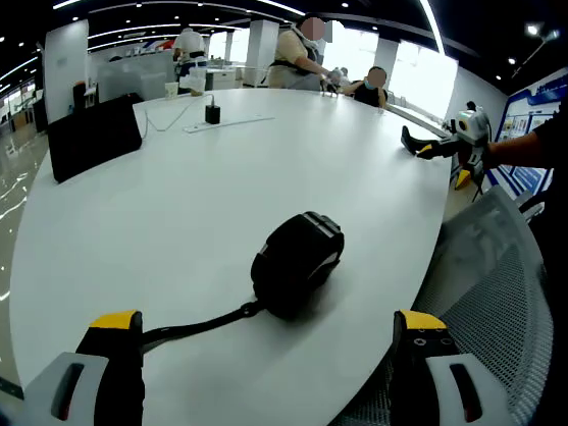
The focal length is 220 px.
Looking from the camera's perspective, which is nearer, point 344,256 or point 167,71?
point 344,256

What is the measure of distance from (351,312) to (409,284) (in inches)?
4.09

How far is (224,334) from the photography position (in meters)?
0.168

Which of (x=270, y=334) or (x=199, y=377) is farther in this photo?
(x=270, y=334)

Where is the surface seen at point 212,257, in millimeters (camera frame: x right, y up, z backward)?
(-83, -52, -238)

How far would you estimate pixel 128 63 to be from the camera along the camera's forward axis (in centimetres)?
72.6

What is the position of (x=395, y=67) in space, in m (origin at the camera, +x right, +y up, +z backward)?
(2.706, 3.477, -3.817)

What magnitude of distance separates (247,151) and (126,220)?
0.969ft

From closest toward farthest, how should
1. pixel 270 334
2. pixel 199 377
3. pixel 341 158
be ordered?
1. pixel 199 377
2. pixel 270 334
3. pixel 341 158

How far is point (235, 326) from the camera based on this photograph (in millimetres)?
177

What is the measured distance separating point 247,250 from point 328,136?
519 mm

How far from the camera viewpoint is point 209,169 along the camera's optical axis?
0.381 m

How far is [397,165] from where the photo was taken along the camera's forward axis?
1.867 feet

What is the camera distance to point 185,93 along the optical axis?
3.122ft

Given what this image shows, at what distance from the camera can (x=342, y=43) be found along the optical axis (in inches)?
166.72

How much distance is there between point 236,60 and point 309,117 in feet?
19.044

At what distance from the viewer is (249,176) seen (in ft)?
1.245
